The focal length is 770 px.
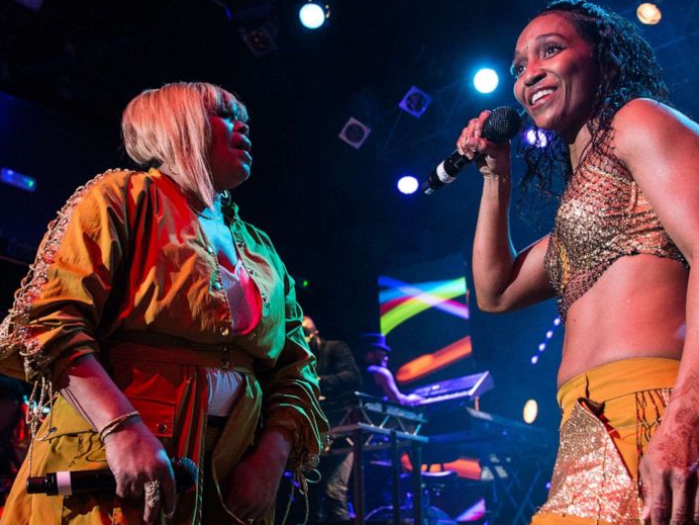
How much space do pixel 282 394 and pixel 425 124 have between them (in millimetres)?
7066

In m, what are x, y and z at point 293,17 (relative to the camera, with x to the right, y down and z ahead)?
(-0.52, -2.28, 7.32)

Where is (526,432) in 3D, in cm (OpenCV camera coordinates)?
(183, 175, 778)

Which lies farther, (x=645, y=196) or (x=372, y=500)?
(x=372, y=500)

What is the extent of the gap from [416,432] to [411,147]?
367 centimetres

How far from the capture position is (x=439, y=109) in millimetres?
8549

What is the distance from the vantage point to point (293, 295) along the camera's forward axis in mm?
2305

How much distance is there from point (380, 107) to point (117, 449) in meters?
7.53

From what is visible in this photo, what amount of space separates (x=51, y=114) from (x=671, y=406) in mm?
8620

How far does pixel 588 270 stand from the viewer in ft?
4.89

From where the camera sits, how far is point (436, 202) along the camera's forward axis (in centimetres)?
993

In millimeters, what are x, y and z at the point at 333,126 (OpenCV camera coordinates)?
(-171, -1531, 8794)

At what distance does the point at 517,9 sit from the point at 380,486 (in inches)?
181

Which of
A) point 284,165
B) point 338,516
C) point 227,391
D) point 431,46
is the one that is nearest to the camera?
point 227,391

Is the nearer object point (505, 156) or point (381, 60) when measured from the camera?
point (505, 156)

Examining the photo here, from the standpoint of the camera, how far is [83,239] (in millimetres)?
1730

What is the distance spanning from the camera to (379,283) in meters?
10.6

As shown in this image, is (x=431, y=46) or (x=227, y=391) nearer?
(x=227, y=391)

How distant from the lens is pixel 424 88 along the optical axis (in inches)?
324

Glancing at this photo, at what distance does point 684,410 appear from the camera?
114 centimetres

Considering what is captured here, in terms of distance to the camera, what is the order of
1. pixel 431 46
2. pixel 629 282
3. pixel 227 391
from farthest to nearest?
pixel 431 46 → pixel 227 391 → pixel 629 282

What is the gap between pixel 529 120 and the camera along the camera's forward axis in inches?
85.6

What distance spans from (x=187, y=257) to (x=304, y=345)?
0.52m
